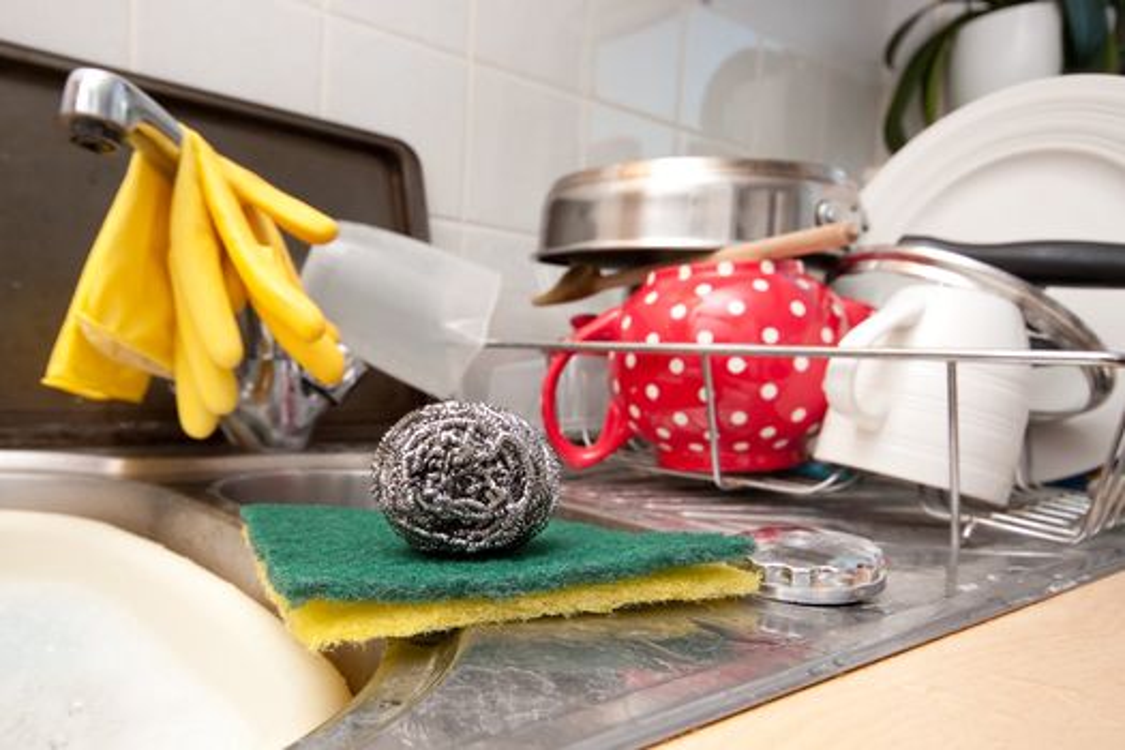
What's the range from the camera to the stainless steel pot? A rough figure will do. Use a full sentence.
The distance between the lens and the stainless steel pot is 27 inches.

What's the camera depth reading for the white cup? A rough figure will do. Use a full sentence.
The image puts the white cup at a depth of 22 inches.

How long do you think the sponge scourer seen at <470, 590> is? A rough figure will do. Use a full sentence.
At its longest, the sponge scourer seen at <470, 590> measures roughly 7 inches.

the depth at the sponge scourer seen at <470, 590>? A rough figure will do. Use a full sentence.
Looking through the camera, the sponge scourer seen at <470, 590> is about 15 inches away.

